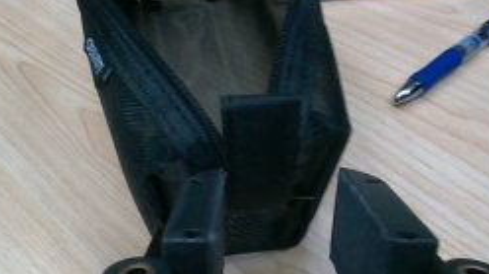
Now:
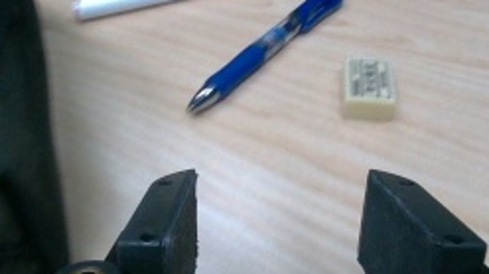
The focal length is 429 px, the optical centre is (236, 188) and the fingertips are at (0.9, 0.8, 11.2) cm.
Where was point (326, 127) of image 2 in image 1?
out of view
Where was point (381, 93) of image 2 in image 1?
out of view
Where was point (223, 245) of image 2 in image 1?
[437, 226]
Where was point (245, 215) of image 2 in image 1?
[454, 204]
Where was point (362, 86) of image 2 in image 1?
out of view
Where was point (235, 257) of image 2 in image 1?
[448, 238]
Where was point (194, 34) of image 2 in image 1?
[384, 30]
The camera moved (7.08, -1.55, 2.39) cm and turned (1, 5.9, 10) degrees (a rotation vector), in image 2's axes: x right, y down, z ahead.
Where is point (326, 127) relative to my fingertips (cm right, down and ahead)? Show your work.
In image 1: out of view, so can't triangulate
Depth by eye: about 19.8 cm
Right of the camera = (x - centre x) * depth / focal length = (326 - 236) * 19.8 / 429 = 4.2 cm
Down from the camera = (y - centre y) * depth / focal length = (127 - 188) * 19.8 / 429 = -2.8 cm
From the fingertips = (right, down, depth) - fingertips = (4.2, -2.8, 19.8) - (0.9, 0.8, 11.2) = (3.3, -3.6, 8.6) cm
Would the fingertips close on that exact spot? no
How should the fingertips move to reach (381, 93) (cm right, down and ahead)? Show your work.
In image 1: out of view, so can't triangulate
Depth by eye: about 19.3 cm
Right of the camera = (x - centre x) * depth / focal length = (381 - 236) * 19.3 / 429 = 6.5 cm
Down from the camera = (y - centre y) * depth / focal length = (93 - 188) * 19.3 / 429 = -4.3 cm
From the fingertips = (right, down, depth) - fingertips = (6.5, -4.3, 19.3) - (0.9, 0.8, 11.2) = (5.6, -5.1, 8.1) cm
Would the fingertips close on that exact spot? no
